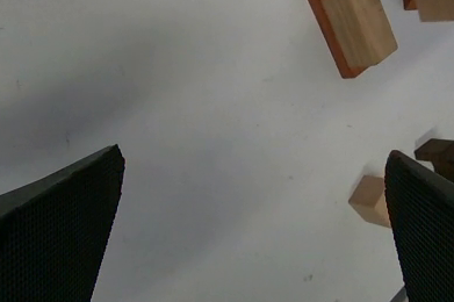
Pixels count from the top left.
Question: What is the lateral distance, with direction, from the gripper tips to the small tan cube seen at <367, 200>? Answer in a sentence.
Answer: That's 8.5 centimetres right.

Question: Left or right of the gripper: the brown wood block seen at <354, 8>? Tell me briefly.
Answer: Right, judging by the image.

